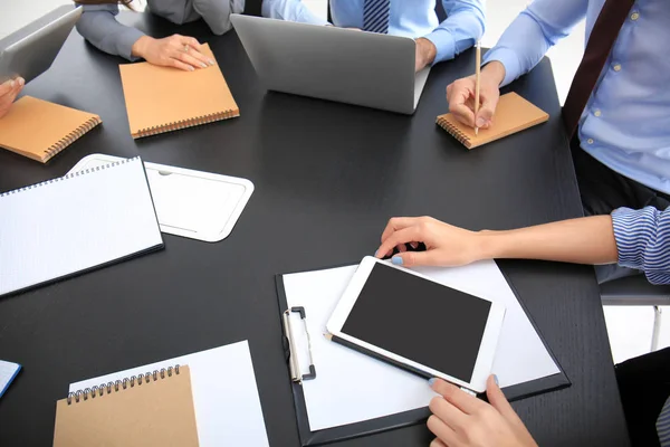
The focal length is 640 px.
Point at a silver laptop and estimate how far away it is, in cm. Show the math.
Position in the image: (334, 62)
Endpoints: (240, 39), (423, 84)
Apparent span = sqrt((423 - 240)^2 + (84 - 39)^2) = 188 px
Actual span ≈ 33.0 cm
Depth = focal length * actual span / apparent span = 640 * 33.0 / 188 = 112.3 cm
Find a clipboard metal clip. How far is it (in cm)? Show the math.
Position in the image: (294, 348)
Endpoints: (292, 307), (302, 381)
Apparent span = sqrt((302 - 292)^2 + (381 - 307)^2) = 75 px
Actual span ≈ 9.2 cm
Depth = focal length * actual span / apparent span = 640 * 9.2 / 75 = 78.5 cm
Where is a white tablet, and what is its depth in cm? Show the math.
Position in the image: (418, 324)
Endpoints: (342, 297), (494, 351)
Apparent span = sqrt((494 - 342)^2 + (351 - 297)^2) = 161 px
Actual span ≈ 20.9 cm
Depth = focal length * actual span / apparent span = 640 * 20.9 / 161 = 83.1 cm
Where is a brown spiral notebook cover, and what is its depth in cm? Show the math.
Position in the image: (174, 97)
Endpoints: (125, 98), (231, 95)
Apparent span = sqrt((231 - 125)^2 + (98 - 95)^2) = 106 px
Actual span ≈ 19.7 cm
Depth = focal length * actual span / apparent span = 640 * 19.7 / 106 = 118.9 cm
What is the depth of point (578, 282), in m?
0.880
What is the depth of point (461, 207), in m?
0.977
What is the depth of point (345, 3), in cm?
156.2
